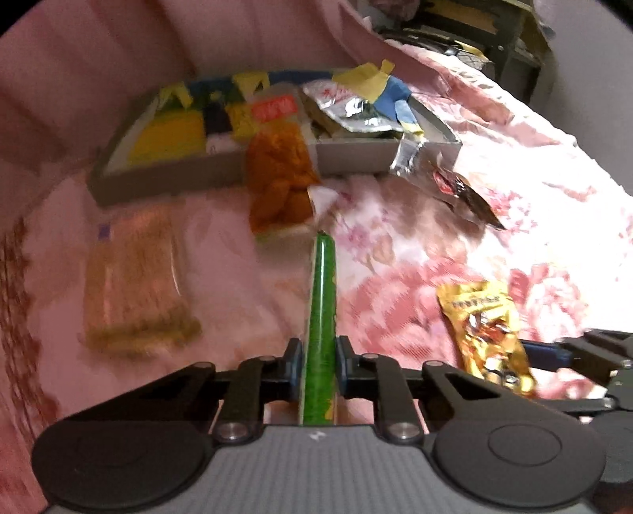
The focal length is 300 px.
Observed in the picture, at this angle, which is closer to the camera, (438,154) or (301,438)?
(301,438)

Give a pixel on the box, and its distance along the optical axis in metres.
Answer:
(351,157), 0.232 metres

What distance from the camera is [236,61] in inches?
13.90

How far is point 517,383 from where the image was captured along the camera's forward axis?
0.155 metres

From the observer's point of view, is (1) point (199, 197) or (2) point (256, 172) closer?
(2) point (256, 172)

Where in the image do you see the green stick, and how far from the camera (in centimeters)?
(323, 316), 14.5 centimeters

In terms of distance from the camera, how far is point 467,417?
6.0 cm

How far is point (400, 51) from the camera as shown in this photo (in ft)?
1.155

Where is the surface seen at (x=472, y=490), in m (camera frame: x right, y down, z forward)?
(0.028, 0.039, 0.037)

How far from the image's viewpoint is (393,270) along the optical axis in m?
0.202

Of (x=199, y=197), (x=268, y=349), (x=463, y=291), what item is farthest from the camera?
(x=199, y=197)

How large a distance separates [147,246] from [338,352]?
0.147 metres

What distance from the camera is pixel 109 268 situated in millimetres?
161

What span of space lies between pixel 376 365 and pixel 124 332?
0.473 ft

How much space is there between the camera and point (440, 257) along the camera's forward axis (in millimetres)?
218

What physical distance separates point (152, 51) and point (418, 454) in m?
0.506

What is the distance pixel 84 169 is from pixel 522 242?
485 millimetres

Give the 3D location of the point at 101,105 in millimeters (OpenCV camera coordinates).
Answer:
(-305, -236, 273)

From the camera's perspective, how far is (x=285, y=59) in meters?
0.382

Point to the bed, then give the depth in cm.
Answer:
(514, 197), 27.9 cm
